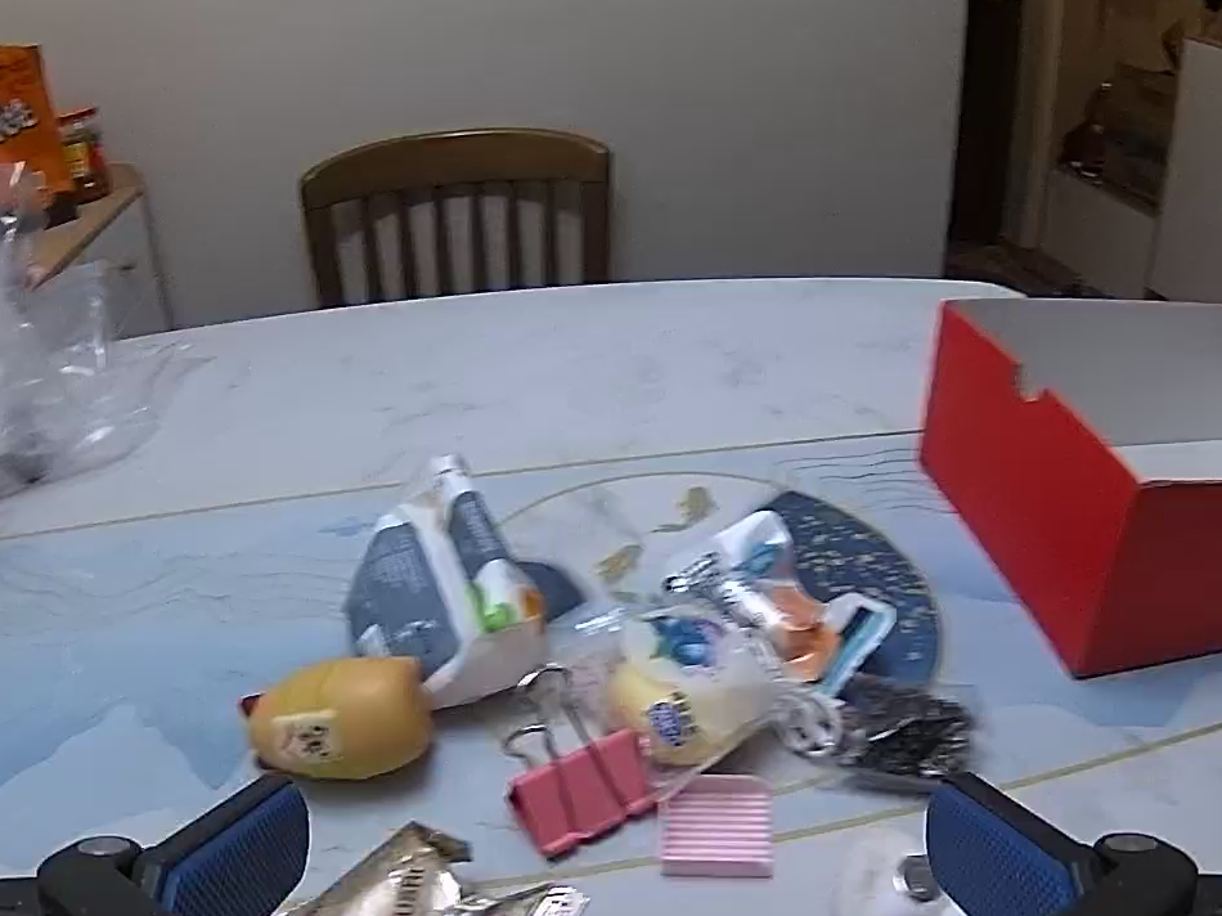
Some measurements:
> camera to the pink binder clip at 582,785 distance pls
1) 227mm
2) 566mm
3) 894mm
4) 358mm
4) 358mm
> camera to the black bag at 907,727 distance pls
1) 366mm
2) 93mm
3) 185mm
4) 47mm
1) 366mm
> camera to the pink ridged card at 717,826 distance pls
1) 598mm
2) 358mm
3) 215mm
4) 999mm
2) 358mm
> camera to the wooden chair at 457,212 distance pls
1) 2809mm
2) 1377mm
2) 1377mm
> camera to the open red box at 1184,521 distance pls
1) 197mm
2) 105mm
3) 370mm
4) 56mm
3) 370mm
> camera to the white plush charm at 890,897 distance pls
1) 146mm
2) 1330mm
3) 637mm
4) 305mm
4) 305mm
> How wide does the pink ridged card at 717,826 measure?
1) 43mm
2) 154mm
3) 81mm
4) 292mm
1) 43mm
> Planning a pinch grasp on the yellow squishy toy at 341,723: how wide is it?
1) 10mm
2) 49mm
3) 22mm
2) 49mm
